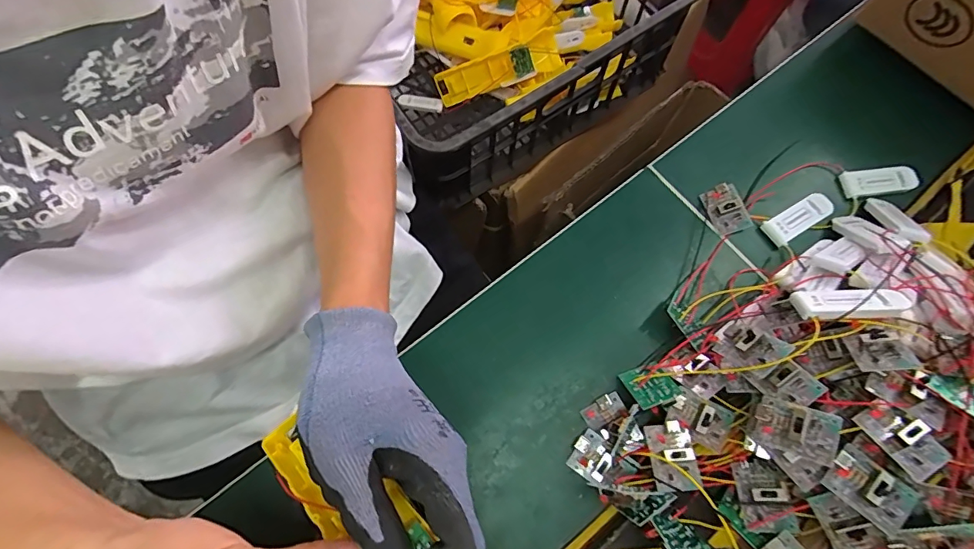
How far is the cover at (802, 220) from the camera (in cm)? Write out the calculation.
Opposite edges: (769, 238), (828, 198)
True span ≈ 5.3 cm
Apparent span = √((828 − 769)² + (238 − 198)²) = 71 px
Focal length ≈ 480 px
Distance from the camera = focal length × true span ÷ apparent span = 480 × 5.3 ÷ 71 = 35.8 cm
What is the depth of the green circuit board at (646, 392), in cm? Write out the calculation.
Opposite edges: (617, 376), (682, 391)
True span ≈ 4.0 cm
Apparent span = √((682 − 617)² + (391 − 376)²) = 67 px
Distance from the camera = focal length × true span ÷ apparent span = 480 × 4.0 ÷ 67 = 28.7 cm
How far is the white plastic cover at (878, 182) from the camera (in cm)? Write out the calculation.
Opposite edges: (840, 186), (919, 178)
True span ≈ 6.1 cm
Apparent span = √((919 − 840)² + (186 − 178)²) = 79 px
Distance from the camera = focal length × true span ÷ apparent span = 480 × 6.1 ÷ 79 = 37.1 cm
